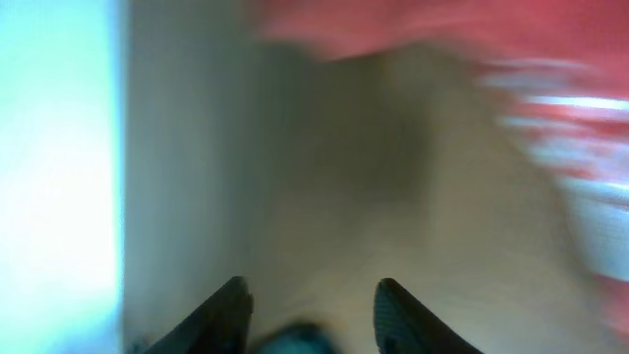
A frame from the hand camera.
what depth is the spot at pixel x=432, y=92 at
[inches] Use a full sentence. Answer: The spot at pixel x=432, y=92 lies at roughly 6.2 inches from the camera.
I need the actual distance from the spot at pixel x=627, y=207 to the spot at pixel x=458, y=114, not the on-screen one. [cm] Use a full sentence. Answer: Between the spot at pixel x=627, y=207 and the spot at pixel x=458, y=114, the distance is 7.2 centimeters.
